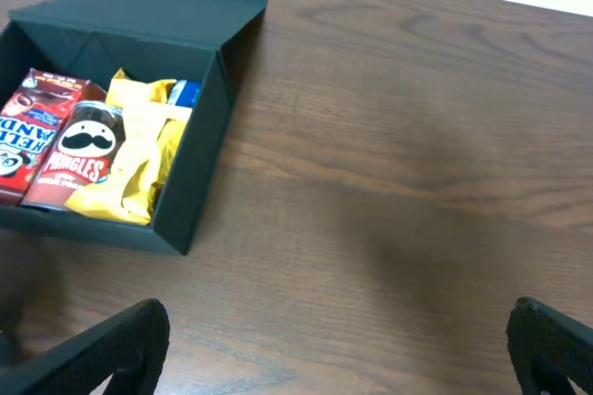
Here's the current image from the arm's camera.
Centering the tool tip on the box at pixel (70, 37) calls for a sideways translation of 0.26 m left.
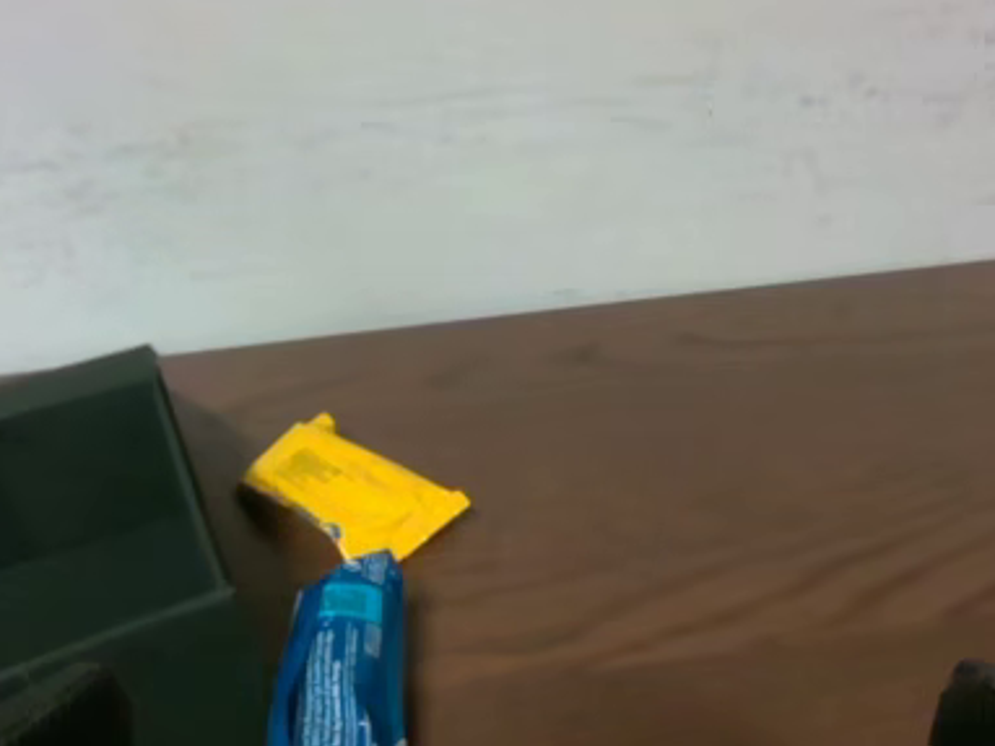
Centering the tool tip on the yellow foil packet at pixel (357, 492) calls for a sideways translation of 0.08 m left.
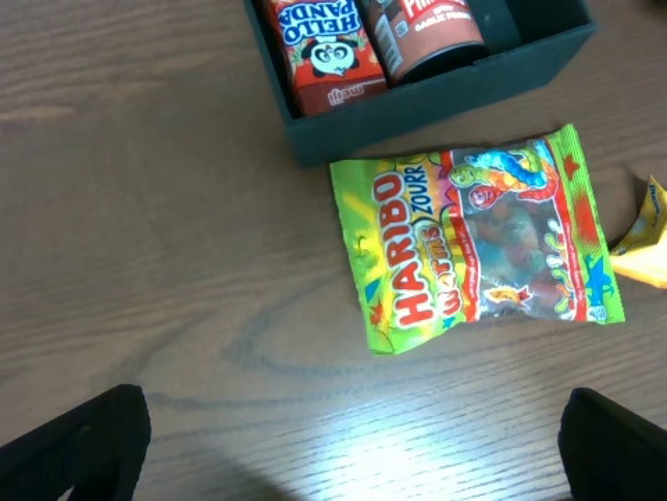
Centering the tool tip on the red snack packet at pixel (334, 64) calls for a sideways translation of 0.01 m left.
